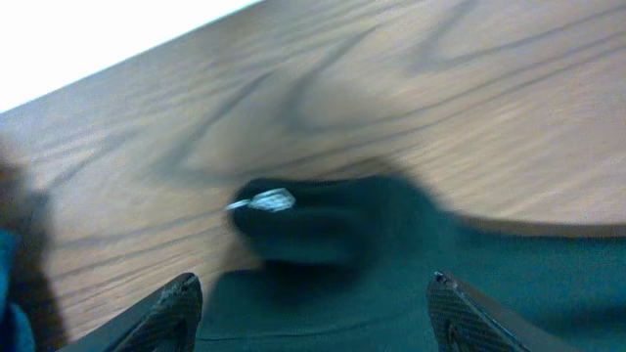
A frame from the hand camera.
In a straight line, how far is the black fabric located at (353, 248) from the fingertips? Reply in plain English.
About 10.6 centimetres from the black fabric located at (353, 248).
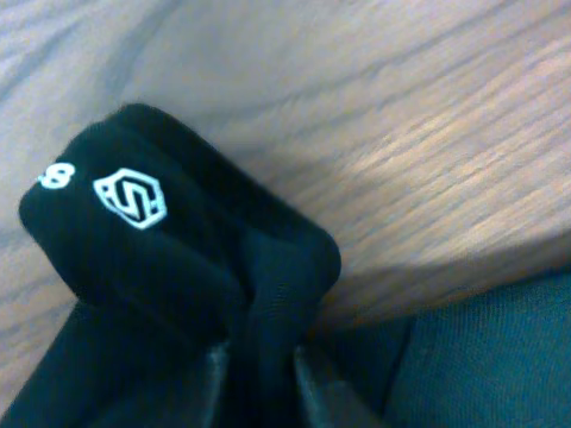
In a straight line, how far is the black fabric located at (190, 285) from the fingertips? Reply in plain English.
About 3.1 centimetres from the black fabric located at (190, 285).
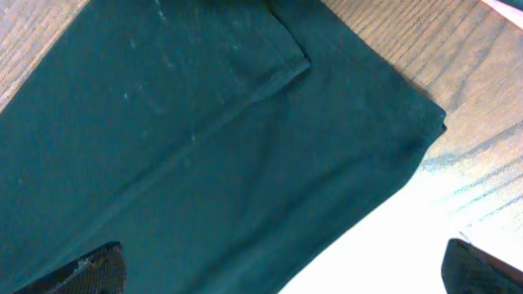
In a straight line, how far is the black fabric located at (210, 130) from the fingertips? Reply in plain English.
About 19.2 centimetres from the black fabric located at (210, 130).
